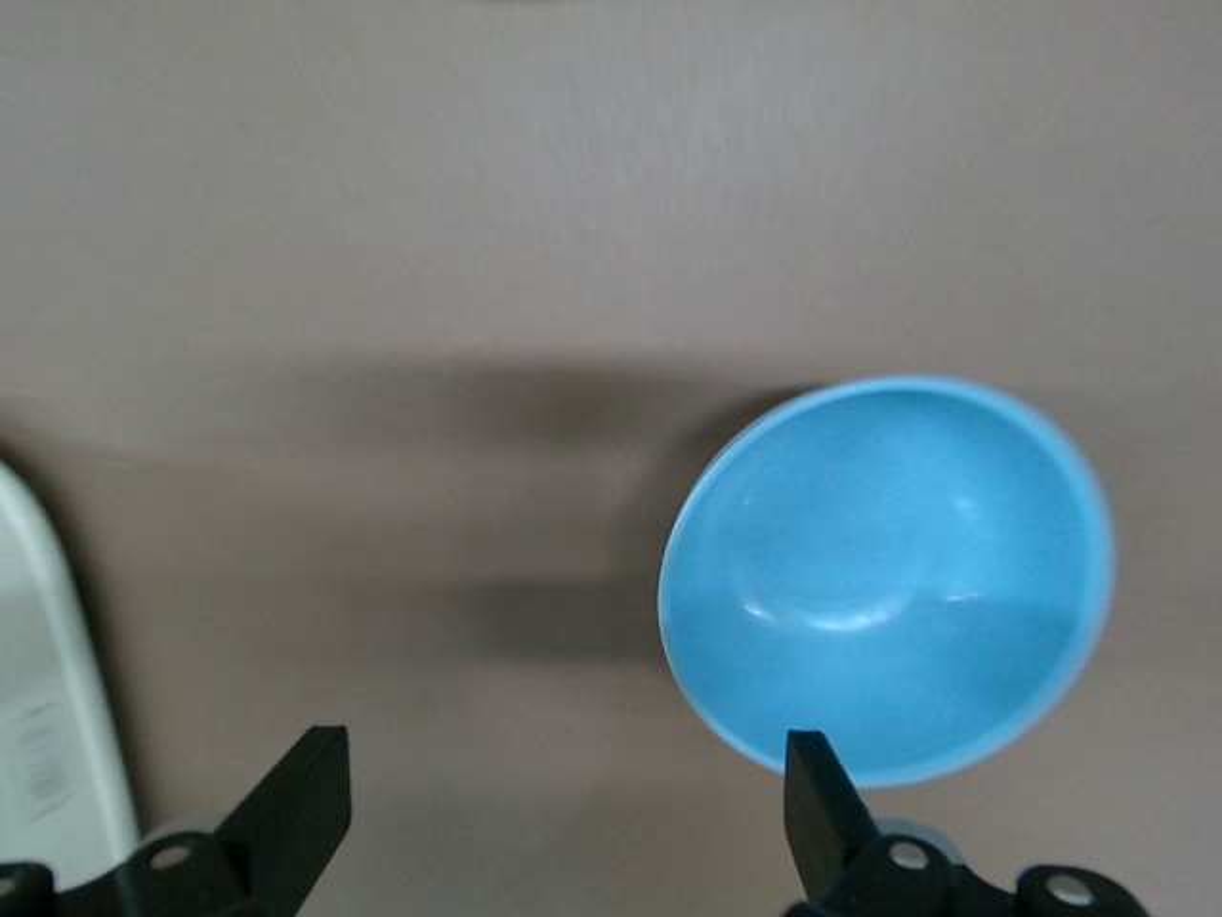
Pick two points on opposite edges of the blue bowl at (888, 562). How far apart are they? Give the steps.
Physical size: about 13.8 cm
Edges: (885, 379), (885, 784)
Size in the image = 784 - 379 = 405 px
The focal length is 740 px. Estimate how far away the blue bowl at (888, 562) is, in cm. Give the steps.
Depth = focal length * physical size / size in the image = 740 * 13.8 / 405 = 25.2 cm
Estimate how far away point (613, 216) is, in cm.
23.9
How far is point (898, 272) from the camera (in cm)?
24.3
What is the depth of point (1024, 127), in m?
0.229
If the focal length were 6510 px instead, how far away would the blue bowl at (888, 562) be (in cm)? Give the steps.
Depth = focal length * physical size / size in the image = 6510 * 13.8 / 405 = 221.8 cm
